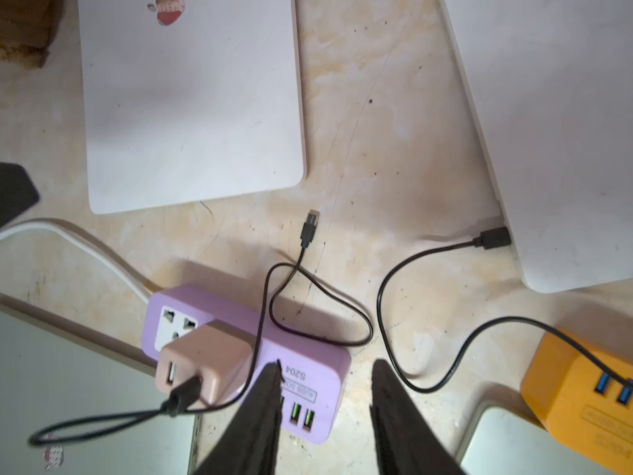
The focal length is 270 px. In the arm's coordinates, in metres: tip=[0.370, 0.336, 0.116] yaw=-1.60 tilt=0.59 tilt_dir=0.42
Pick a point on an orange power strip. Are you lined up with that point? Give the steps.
Orange power strip: at (622, 429)
Spot straight below the gripper: (362, 320)
Gap right in the picture ~ 0.128 m
Gap up in the picture ~ -0.034 m
Picture right, in the arm's axes = (cos(yaw), sin(yaw)) = (cos(-1.60), sin(-1.60)) = (-0.029, -1.000)
Picture up, in the arm's axes = (-sin(yaw), cos(yaw)) = (1.000, -0.029)
Move = gap right * picture right + gap up * picture up = 0.128 * (-0.029, -1.000) + (-0.034) * (1.000, -0.029) = (-0.038, -0.127) m
Target = tip + move = (0.370, 0.336) + (-0.038, -0.127) = (0.332, 0.209) m
Length of the move = sqrt((-0.038)**2 + (-0.127)**2) = 0.133 m
Lined up (within 0.02 m)? 0.133 >= 0.02, so no
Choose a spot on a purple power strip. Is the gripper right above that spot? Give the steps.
Purple power strip: at (316, 363)
Spot straight below the gripper: (362, 320)
Gap right in the picture ~ -0.025 m
Gap up in the picture ~ -0.021 m
Picture right, in the arm's axes = (cos(yaw), sin(yaw)) = (cos(-1.60), sin(-1.60)) = (-0.029, -1.000)
Picture up, in the arm's axes = (-sin(yaw), cos(yaw)) = (1.000, -0.029)
Move = gap right * picture right + gap up * picture up = -0.025 * (-0.029, -1.000) + (-0.021) * (1.000, -0.029) = (-0.020, 0.026) m
Target = tip + move = (0.370, 0.336) + (-0.020, 0.026) = (0.350, 0.362) m
Length of the move = sqrt((-0.020)**2 + 0.026**2) = 0.033 m
Lined up (within 0.02 m)? 0.033 >= 0.02, so no
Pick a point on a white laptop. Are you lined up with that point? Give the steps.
White laptop: at (192, 99)
Spot straight below the gripper: (362, 320)
Gap right in the picture ~ -0.134 m
Gap up in the picture ~ 0.158 m
Picture right, in the arm's axes = (cos(yaw), sin(yaw)) = (cos(-1.60), sin(-1.60)) = (-0.029, -1.000)
Picture up, in the arm's axes = (-sin(yaw), cos(yaw)) = (1.000, -0.029)
Move = gap right * picture right + gap up * picture up = -0.134 * (-0.029, -1.000) + 0.158 * (1.000, -0.029) = (0.162, 0.129) m
Target = tip + move = (0.370, 0.336) + (0.162, 0.129) = (0.532, 0.465) m
Length of the move = sqrt(0.162**2 + 0.129**2) = 0.207 m
Lined up (within 0.02 m)? 0.207 >= 0.02, so no
